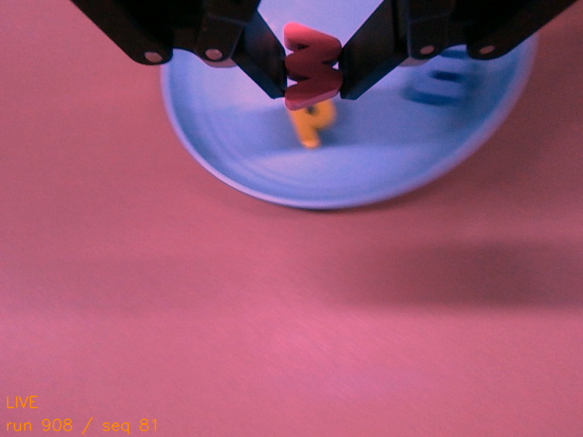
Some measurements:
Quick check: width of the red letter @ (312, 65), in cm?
1.9 centimetres.
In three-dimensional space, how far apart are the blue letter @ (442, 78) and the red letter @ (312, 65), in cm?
8.6 centimetres.
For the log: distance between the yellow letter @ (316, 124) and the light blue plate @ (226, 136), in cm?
5.5 centimetres.
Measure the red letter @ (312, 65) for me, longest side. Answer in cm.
3.1 centimetres.
